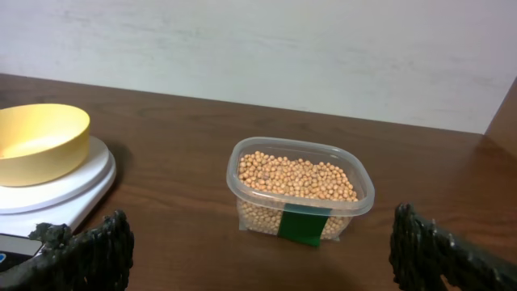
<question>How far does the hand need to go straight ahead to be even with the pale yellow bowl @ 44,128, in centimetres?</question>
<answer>~22.8 cm.</answer>
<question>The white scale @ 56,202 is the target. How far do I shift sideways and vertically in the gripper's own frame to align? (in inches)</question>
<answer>Left 8.1 in and down 3.7 in.</answer>
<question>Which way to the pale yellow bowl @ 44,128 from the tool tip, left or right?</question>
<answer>Left.</answer>
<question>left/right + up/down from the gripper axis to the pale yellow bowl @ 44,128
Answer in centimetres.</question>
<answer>Left 26.6 cm and down 4.5 cm.</answer>
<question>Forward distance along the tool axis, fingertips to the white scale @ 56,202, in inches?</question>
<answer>~5.7 in.</answer>
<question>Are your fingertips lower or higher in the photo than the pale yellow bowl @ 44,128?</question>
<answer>Lower.</answer>
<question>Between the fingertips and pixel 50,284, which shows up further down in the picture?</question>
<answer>Pixel 50,284.</answer>
